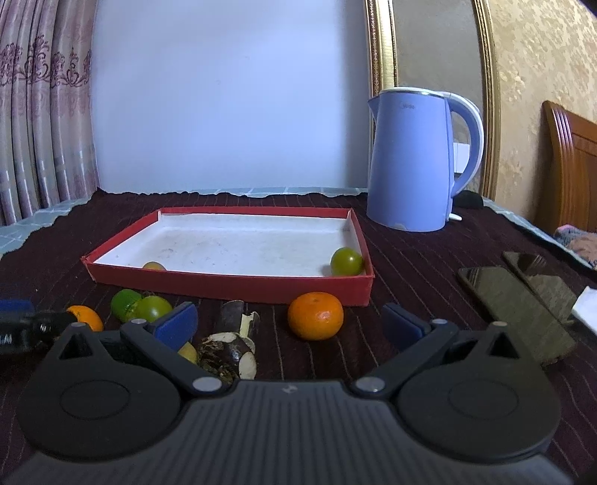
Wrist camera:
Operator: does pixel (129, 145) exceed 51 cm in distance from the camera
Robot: Yes
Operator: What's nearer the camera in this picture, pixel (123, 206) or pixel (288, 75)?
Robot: Pixel (123, 206)
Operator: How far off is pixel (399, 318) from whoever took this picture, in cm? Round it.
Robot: 10 cm
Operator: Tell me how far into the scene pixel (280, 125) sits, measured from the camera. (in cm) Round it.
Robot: 87 cm
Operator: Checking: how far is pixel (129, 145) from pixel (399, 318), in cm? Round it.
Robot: 124 cm
